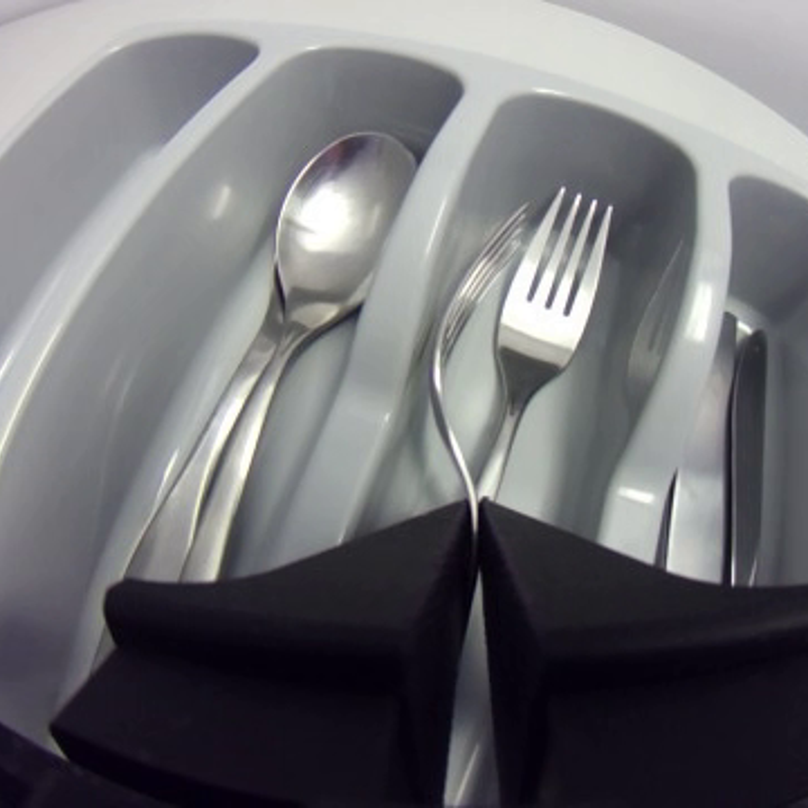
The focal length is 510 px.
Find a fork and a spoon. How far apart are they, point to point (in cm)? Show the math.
Fork: at (548, 304), depth ~ 14.8 cm
Spoon: at (349, 189), depth ~ 14.3 cm
Offset across the image ~ 6.9 cm
Depth offset = 14.8 - 14.3 = 0.5 cm
Straight-line distance = sqrt(offset across the image**2 + depth offset**2) = sqrt(6.9**2 + 0.5**2) = 6.9 cm
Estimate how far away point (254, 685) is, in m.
0.04
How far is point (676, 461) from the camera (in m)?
0.10
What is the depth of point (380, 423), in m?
0.10
